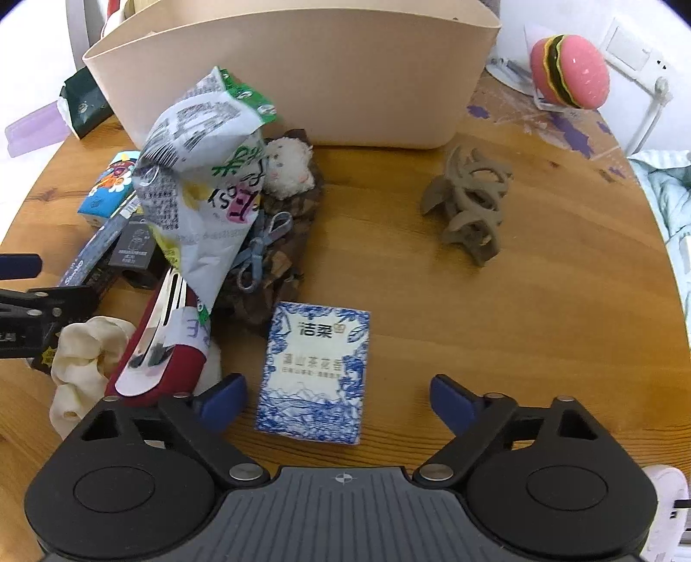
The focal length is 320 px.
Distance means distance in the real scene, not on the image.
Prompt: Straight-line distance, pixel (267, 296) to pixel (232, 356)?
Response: ~1.5 inches

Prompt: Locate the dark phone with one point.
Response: I can't answer that: there isn't a dark phone in the photo.

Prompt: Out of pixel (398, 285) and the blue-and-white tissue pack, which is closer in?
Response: The blue-and-white tissue pack.

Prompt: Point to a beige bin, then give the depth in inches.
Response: (294, 74), 5.6 inches

